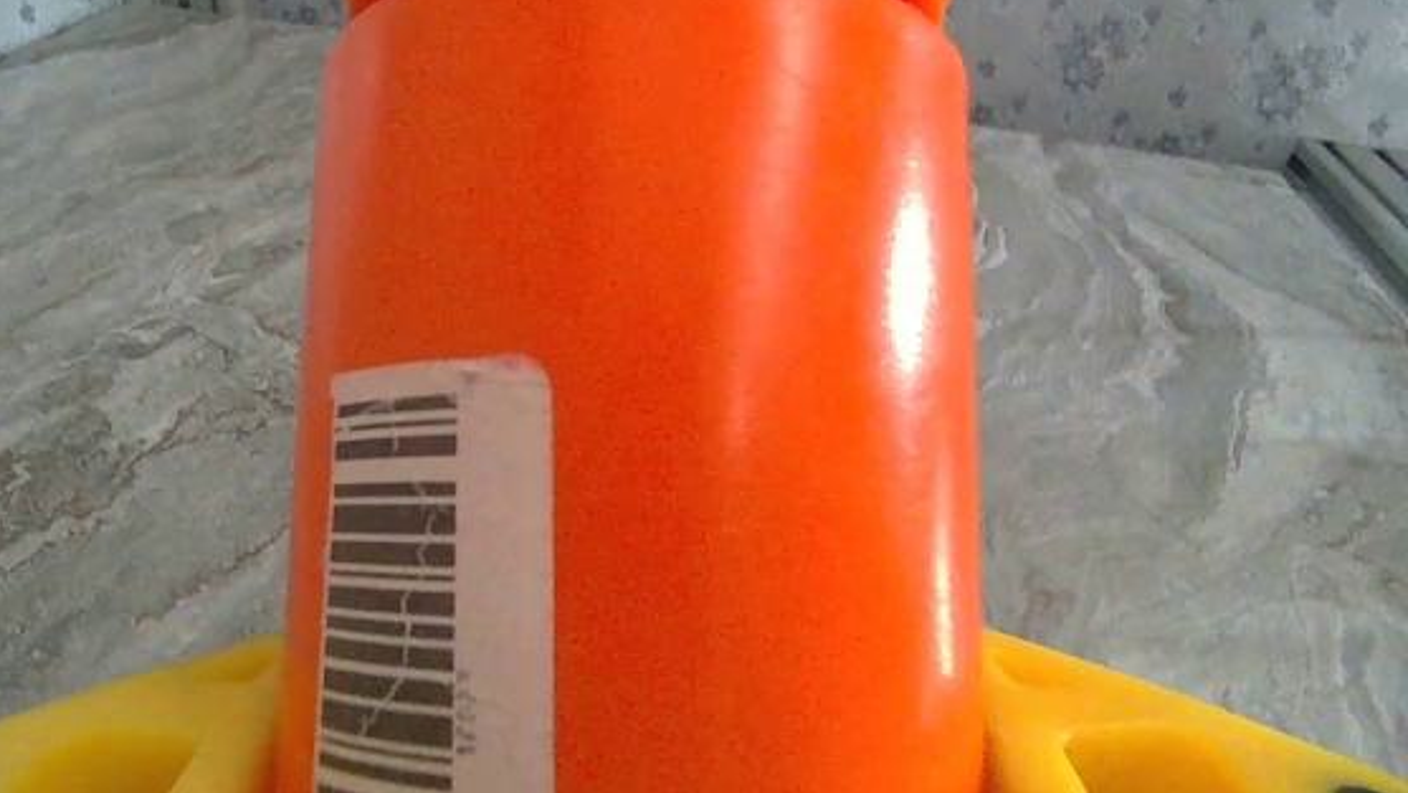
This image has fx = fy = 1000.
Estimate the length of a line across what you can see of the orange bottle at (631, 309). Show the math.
Real span ≈ 4.6 cm
Endpoints: (307, 309), (971, 309)
Span in the image = 971 − 307 = 664 px
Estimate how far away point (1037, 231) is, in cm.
47.1
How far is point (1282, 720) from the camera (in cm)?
25.1
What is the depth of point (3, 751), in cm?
6.7
